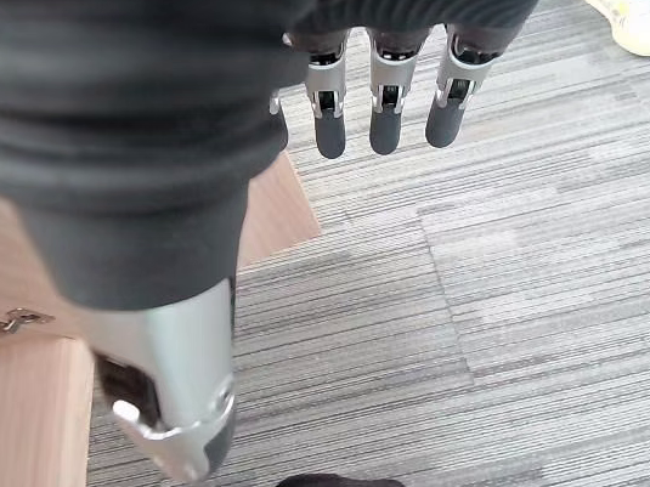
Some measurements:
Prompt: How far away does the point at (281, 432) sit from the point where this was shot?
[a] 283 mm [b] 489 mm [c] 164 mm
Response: b

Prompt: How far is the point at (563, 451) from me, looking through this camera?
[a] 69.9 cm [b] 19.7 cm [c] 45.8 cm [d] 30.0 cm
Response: c

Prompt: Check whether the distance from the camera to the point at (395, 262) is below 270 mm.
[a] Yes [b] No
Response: b

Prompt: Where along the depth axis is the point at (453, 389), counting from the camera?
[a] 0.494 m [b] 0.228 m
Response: a

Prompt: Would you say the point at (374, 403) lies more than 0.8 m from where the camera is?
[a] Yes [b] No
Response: b

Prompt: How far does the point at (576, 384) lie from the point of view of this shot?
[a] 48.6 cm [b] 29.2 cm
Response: a

